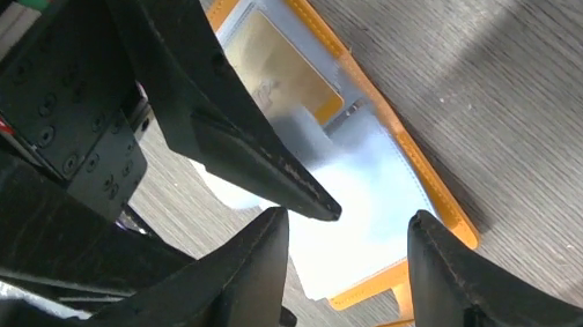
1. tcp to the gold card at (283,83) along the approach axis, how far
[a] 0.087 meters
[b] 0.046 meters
[a] 0.087 meters
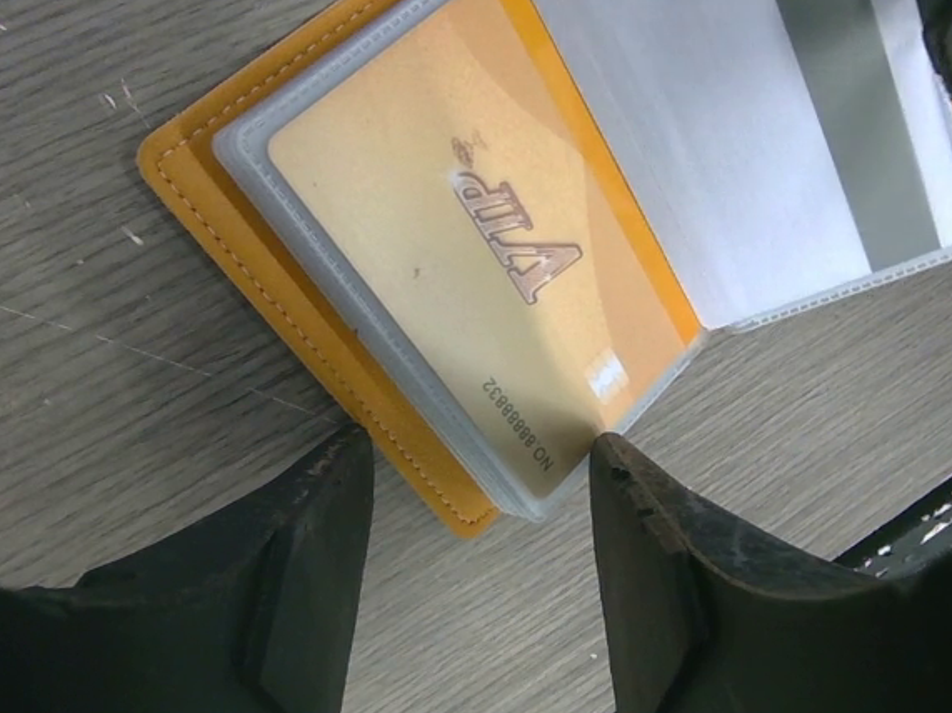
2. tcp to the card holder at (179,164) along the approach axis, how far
0.016 meters
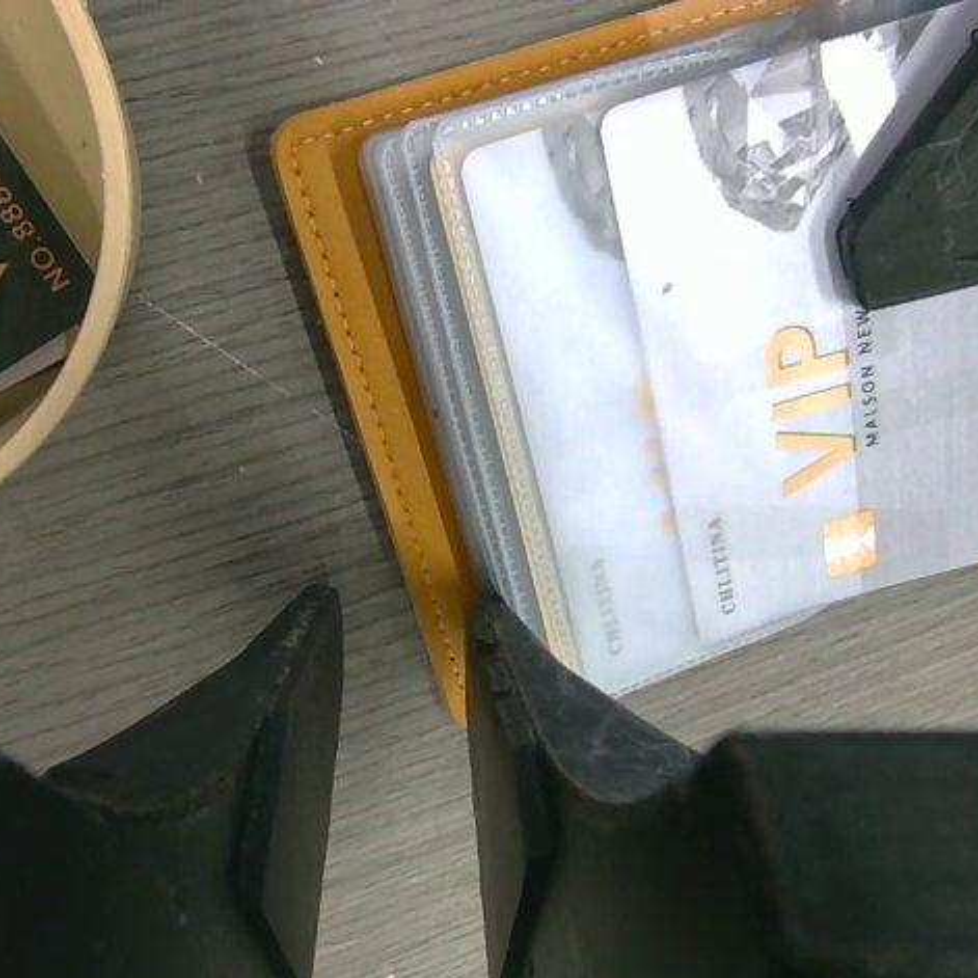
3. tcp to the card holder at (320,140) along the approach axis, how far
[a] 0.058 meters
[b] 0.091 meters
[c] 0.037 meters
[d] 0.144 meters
[c] 0.037 meters
